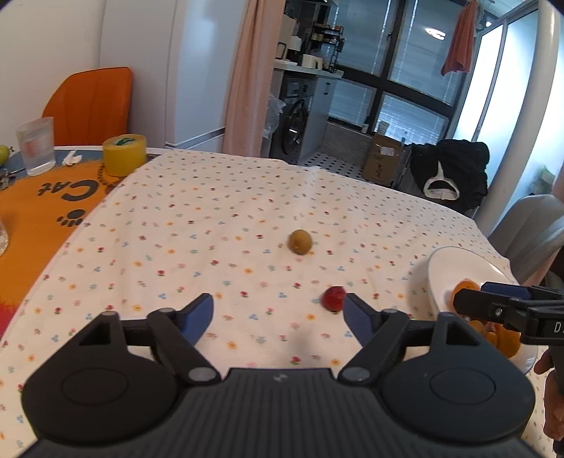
Can you tell how far the spot at pixel (200, 111) is from the camera (centimetres)? A rough figure will do. 90
What is the depth value of the spot at pixel (460, 195) (centimetres)? A rough figure will do. 99
How far away does the spot at pixel (294, 131) sit from the point where this was shot (centimetres)? A rough figure will do. 182
Find the depth of the spot at pixel (263, 251). (Unit: centimetres) A rough figure will do. 29
How much distance separates the camera from the spot at pixel (143, 316) (centimetres)? A rough figure will do. 19
depth of the spot at pixel (463, 376)
(Unit: centimetres) A rough figure will do. 5
Range to the spot at pixel (264, 401) (centimetres)? A rough figure will do. 5
From the spot at pixel (294, 131), how far is the spot at pixel (143, 316) (centimetres)? A rough figure will do. 184
